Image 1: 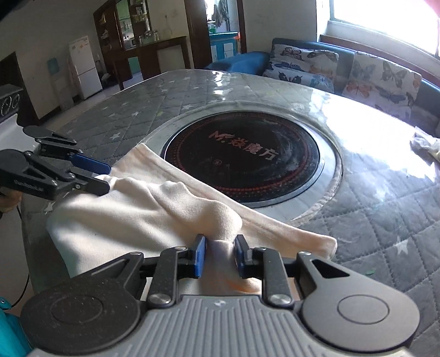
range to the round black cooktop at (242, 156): 0.278 metres
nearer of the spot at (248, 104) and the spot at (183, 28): The spot at (248, 104)
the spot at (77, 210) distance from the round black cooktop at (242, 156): 0.217 metres
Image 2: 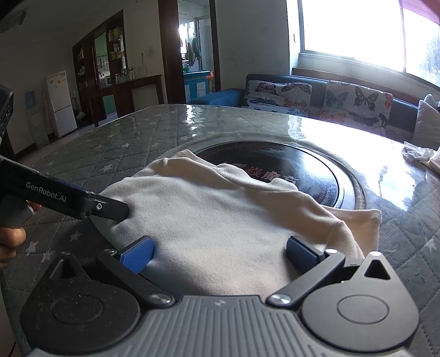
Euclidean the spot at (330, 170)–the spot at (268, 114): 0.314 metres
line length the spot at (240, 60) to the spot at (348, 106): 1.174 metres
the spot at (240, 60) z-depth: 1.807 metres
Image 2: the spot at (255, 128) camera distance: 0.426 metres
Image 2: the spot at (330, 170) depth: 0.277 metres
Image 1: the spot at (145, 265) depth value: 0.084 metres
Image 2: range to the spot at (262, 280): 0.108 metres
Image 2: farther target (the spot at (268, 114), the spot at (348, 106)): The spot at (348, 106)
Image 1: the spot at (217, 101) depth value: 0.418 metres
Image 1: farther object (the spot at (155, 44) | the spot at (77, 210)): The spot at (155, 44)
